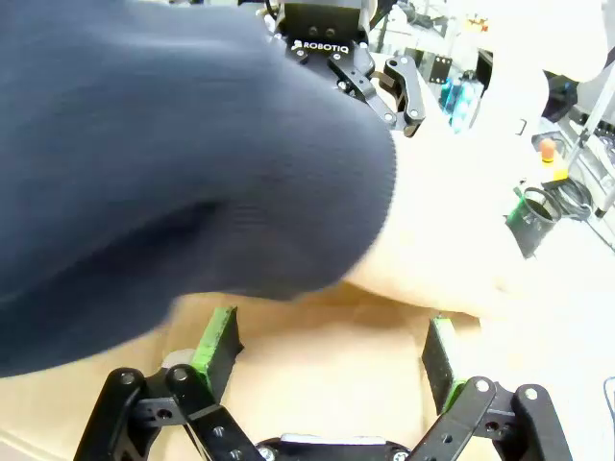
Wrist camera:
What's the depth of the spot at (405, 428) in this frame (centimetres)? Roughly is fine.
22 centimetres
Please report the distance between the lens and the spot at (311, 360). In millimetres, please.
253 millimetres
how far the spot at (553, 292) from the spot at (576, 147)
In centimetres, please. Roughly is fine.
47 centimetres
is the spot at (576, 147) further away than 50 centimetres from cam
Yes
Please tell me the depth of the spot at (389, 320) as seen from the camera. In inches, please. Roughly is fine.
11 inches
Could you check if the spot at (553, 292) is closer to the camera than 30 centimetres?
No
